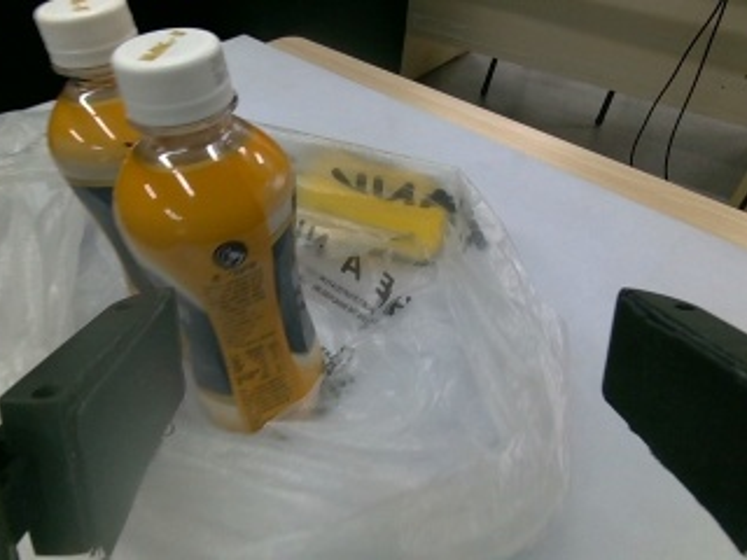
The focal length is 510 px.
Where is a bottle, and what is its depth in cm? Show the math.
Position in the image: (204, 204)
Edges: (127, 243), (293, 216)
Apparent size = √((293 − 127)² + (243 − 216)²) = 168 px
True size ≈ 5.2 cm
Depth = focal length × true size / apparent size = 510 × 5.2 / 168 = 15.8 cm
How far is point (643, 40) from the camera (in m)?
1.24
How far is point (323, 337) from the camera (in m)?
0.26
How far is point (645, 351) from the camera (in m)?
0.09
